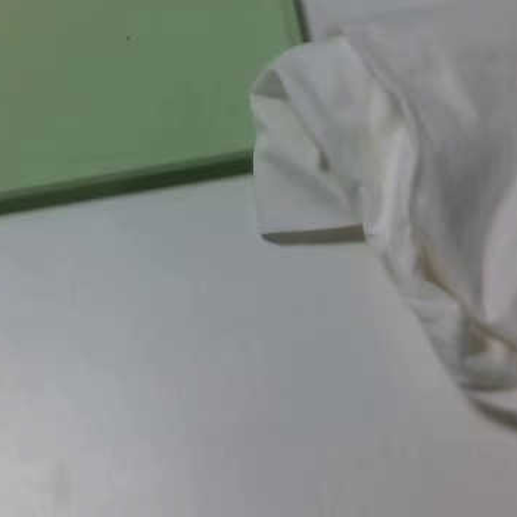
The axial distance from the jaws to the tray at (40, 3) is 0.302 m.
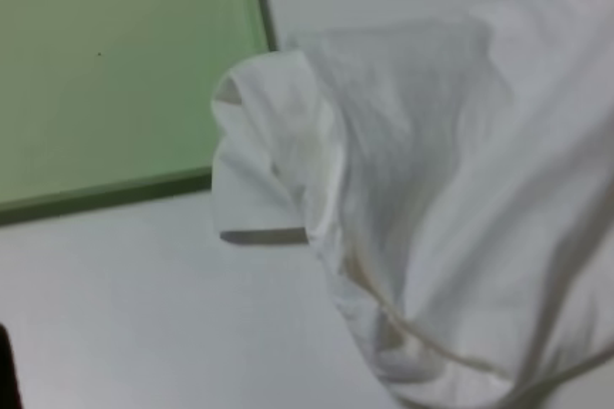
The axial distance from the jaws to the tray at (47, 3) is 0.250 m.
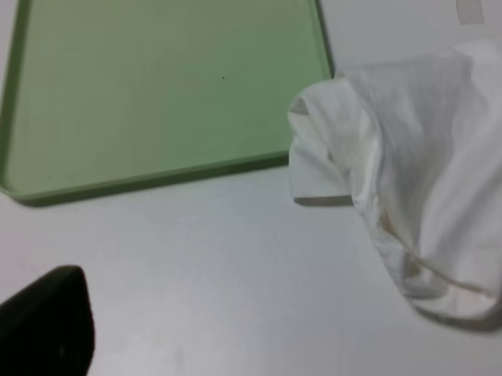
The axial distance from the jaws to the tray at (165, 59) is 0.253 m.
